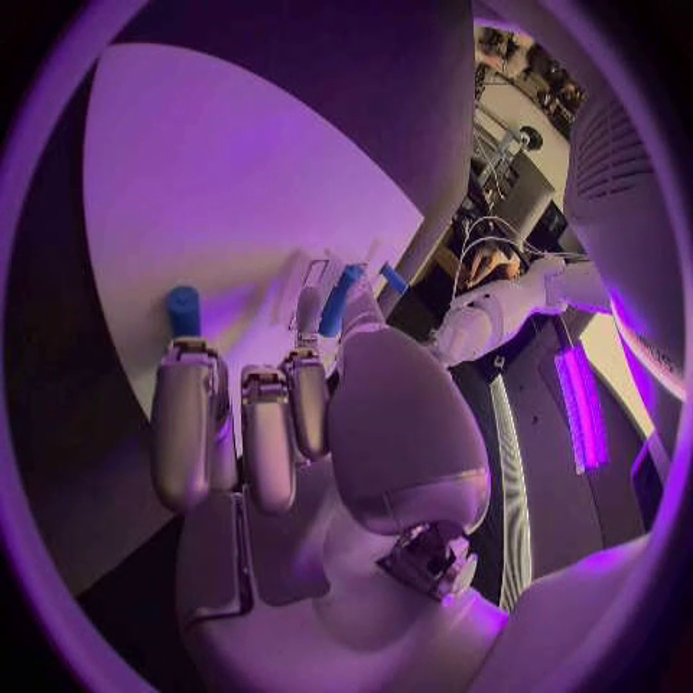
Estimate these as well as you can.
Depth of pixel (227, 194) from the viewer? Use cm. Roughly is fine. Close to 6 cm.
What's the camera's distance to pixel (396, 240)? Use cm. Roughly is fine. Maybe 26 cm.
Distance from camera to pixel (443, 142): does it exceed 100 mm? Yes.
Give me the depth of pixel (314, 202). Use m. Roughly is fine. Somewhere near 0.11 m.
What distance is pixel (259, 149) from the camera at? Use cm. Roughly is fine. 6 cm, roughly.
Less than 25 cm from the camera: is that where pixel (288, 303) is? Yes.
